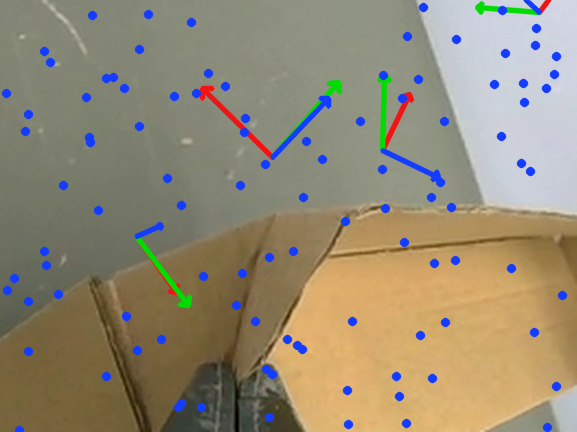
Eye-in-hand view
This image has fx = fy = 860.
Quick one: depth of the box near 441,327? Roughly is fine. About 26 cm
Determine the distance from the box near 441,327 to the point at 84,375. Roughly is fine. About 13 cm
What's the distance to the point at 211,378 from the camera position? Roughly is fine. About 13 cm
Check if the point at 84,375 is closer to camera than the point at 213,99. Yes
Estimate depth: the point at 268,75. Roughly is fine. About 58 cm
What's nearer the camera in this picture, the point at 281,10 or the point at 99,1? The point at 99,1
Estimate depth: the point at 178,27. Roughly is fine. About 53 cm
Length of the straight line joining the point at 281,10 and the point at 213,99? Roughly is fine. About 13 cm
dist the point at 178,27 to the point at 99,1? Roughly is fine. About 6 cm
